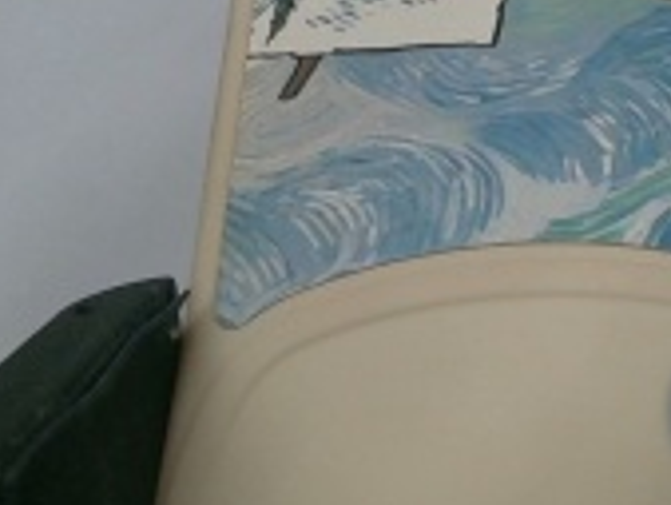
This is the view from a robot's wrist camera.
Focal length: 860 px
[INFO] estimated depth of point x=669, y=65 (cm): 9.2
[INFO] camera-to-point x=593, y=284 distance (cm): 8.3
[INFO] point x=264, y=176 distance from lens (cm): 9.5
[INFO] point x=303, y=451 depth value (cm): 8.2
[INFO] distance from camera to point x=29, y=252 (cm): 28.6
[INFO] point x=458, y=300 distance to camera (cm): 8.5
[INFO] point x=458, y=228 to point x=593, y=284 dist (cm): 1.5
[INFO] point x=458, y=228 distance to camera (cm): 8.8
